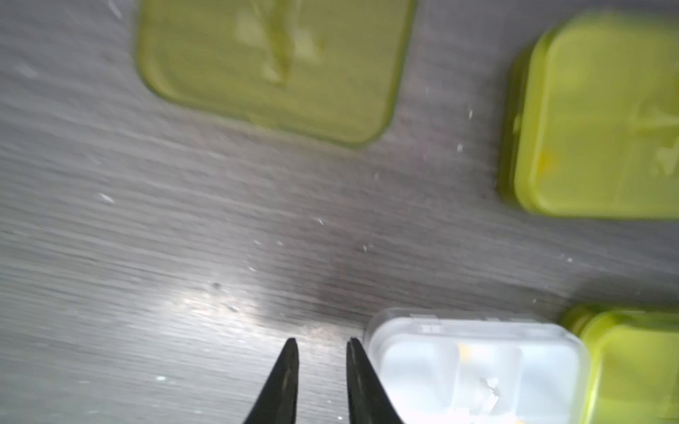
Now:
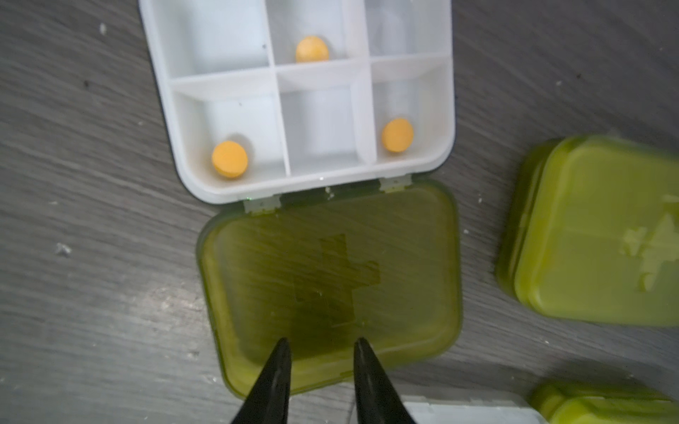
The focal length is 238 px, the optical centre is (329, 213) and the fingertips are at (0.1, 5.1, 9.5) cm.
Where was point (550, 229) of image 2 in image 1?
[543, 126]
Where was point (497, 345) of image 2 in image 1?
[512, 265]
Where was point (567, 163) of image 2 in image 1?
[550, 52]
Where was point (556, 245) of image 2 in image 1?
[553, 142]
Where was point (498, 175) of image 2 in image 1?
[487, 85]
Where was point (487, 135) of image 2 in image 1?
[470, 45]
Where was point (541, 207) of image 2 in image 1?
[531, 107]
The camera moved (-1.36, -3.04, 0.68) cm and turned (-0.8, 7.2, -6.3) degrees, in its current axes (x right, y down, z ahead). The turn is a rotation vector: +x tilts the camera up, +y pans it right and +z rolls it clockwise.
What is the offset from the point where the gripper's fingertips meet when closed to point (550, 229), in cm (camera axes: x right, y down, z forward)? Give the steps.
In image 1: (543, 126)
Lens distortion: small, but non-square pixels can throw off triangulation
Depth ~ 9.5 cm
Right of the camera = (x - centre x) * depth / focal length = (550 - 329) * 9.5 / 238 = 8.8 cm
Down from the camera = (y - centre y) * depth / focal length = (229 - 213) * 9.5 / 238 = 0.6 cm
From the fingertips = (right, down, depth) - fingertips = (8.8, 0.6, 9.5) - (0.1, 5.1, 9.5) = (8.7, -4.5, 0.0) cm
Is that point where the fingertips would close? no
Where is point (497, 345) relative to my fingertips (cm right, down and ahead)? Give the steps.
In image 1: (512, 265)
Lens distortion: small
With the camera's turn undone = (512, 265) rotated by (0.8, -7.2, 6.3) degrees = (462, 274)
Shift in y = 274 - 345 = -71 px
Pixels from centre = 274 - 213 = 61 px
Depth = (focal length * move down - pixels from centre * move ahead) / shift = (238 * (-3.04) - 61 * 0.68) / (-71) = (-723.52 - 41.48) / (-71) = -765 / (-71) = 10.8 cm
Right of the camera ~ 7.7 cm
Down from the camera ~ 5.6 cm
From the fingertips = (right, down, depth) - fingertips = (7.7, 5.6, 10.8) - (0.1, 5.1, 9.5) = (7.6, 0.5, 1.3) cm
Is that point where the fingertips would close? no
